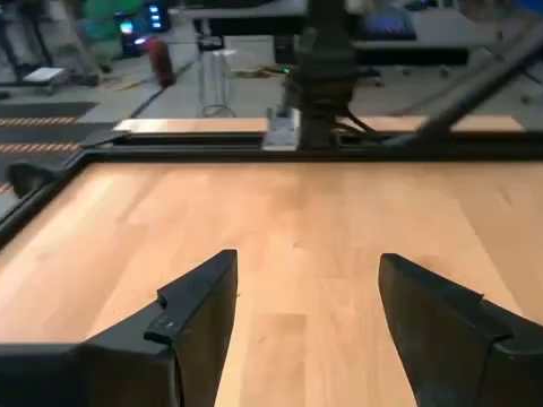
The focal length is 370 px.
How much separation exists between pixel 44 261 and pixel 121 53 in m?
3.996

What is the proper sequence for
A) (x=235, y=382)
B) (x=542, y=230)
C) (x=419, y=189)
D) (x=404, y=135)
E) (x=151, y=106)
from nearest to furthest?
(x=235, y=382) → (x=542, y=230) → (x=419, y=189) → (x=404, y=135) → (x=151, y=106)

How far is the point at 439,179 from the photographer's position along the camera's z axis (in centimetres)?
49.2

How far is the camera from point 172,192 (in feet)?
1.637

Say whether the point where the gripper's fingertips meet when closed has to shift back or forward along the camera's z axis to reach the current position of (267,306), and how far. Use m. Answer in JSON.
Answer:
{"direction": "forward", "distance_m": 0.221}

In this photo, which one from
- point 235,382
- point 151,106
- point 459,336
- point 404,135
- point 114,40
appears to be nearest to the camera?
point 459,336

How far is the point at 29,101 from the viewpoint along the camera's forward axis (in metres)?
3.167

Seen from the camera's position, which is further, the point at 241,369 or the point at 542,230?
the point at 542,230

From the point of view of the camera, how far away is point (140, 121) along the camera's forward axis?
2.337ft

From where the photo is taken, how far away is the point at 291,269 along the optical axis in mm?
368

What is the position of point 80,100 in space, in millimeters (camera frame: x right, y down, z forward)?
(-1621, -881, 3137)

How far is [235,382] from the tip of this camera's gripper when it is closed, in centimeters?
20.3

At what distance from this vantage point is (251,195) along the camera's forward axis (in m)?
0.485

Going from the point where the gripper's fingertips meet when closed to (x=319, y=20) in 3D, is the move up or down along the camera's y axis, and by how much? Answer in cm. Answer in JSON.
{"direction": "up", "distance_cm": 24.2}

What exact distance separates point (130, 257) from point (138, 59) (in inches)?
160.89

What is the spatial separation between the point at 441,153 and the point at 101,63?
3.868m

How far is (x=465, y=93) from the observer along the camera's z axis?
50.8 cm

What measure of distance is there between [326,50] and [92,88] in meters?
3.452

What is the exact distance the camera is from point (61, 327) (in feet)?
1.063

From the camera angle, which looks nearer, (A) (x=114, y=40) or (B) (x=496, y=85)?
(B) (x=496, y=85)

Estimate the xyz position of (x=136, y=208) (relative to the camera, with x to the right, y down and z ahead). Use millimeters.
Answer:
(-173, 7, 473)

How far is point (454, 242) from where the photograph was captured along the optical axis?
38.6 cm

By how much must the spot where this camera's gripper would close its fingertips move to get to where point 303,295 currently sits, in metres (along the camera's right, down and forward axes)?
(0.018, 0.066, 0.230)

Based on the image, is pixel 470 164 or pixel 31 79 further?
pixel 31 79

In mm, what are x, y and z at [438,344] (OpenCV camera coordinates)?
(34, 29, 74)

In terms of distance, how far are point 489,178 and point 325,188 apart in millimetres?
224

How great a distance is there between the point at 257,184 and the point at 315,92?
0.480 ft
